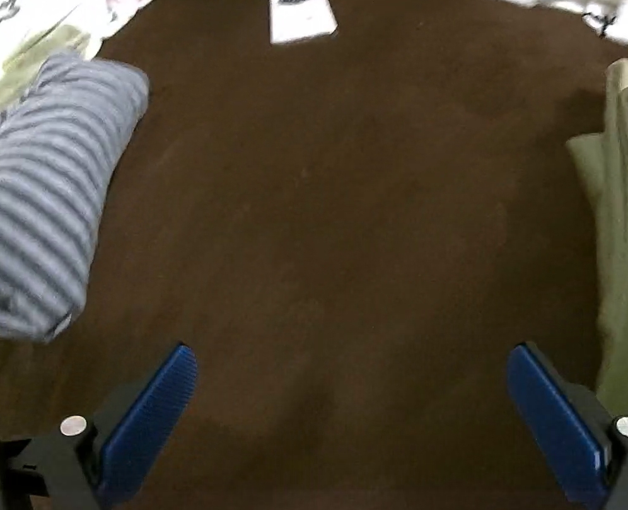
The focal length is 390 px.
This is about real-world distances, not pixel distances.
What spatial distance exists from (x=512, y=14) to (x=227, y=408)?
515 millimetres

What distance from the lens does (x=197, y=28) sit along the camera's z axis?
479mm

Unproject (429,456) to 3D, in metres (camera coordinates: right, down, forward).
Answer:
(0.054, 0.100, 0.167)

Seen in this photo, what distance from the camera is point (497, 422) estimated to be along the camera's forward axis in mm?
169

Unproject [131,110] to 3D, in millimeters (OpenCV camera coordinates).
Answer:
(-186, -141, 340)

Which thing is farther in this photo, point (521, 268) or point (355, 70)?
point (355, 70)

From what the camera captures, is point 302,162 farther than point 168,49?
No

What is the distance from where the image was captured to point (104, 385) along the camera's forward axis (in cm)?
21.4

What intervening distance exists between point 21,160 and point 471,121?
0.356 m

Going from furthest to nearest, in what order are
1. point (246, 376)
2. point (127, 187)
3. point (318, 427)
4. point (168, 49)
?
1. point (168, 49)
2. point (127, 187)
3. point (246, 376)
4. point (318, 427)

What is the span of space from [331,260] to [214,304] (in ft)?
0.257

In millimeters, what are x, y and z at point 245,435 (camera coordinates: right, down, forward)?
(-38, 96, 189)

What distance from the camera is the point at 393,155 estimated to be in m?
0.278

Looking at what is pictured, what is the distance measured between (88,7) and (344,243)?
74.4 cm

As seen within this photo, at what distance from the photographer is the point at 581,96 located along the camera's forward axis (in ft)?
0.915

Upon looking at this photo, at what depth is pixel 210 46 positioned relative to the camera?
432 mm

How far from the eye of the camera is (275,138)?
12.23 inches

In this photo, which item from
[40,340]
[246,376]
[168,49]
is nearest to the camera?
[246,376]

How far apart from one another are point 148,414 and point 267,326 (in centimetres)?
13.9

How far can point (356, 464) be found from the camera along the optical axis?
0.564 ft

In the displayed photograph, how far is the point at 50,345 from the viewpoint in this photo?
236 millimetres

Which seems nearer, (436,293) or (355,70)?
(436,293)

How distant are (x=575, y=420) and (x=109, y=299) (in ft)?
0.904
